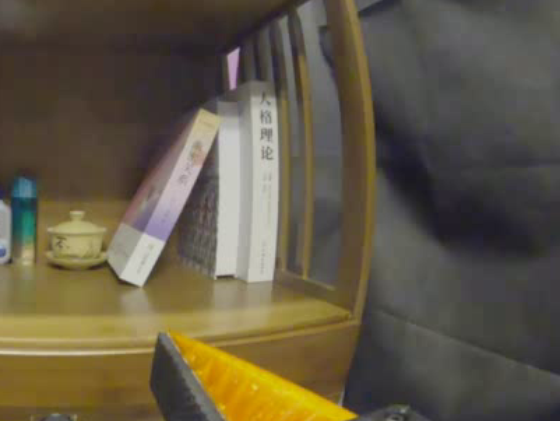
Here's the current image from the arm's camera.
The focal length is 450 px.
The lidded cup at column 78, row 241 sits 54.3 centimetres from the camera.
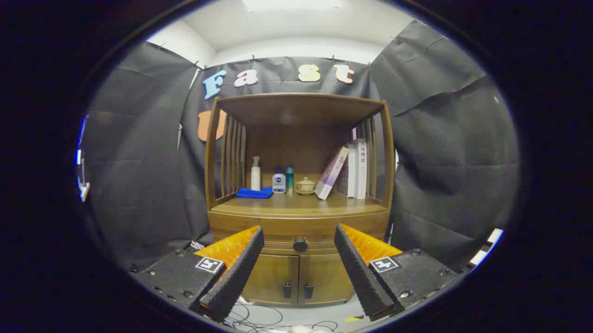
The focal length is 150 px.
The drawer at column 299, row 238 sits 36.2 centimetres from the camera.
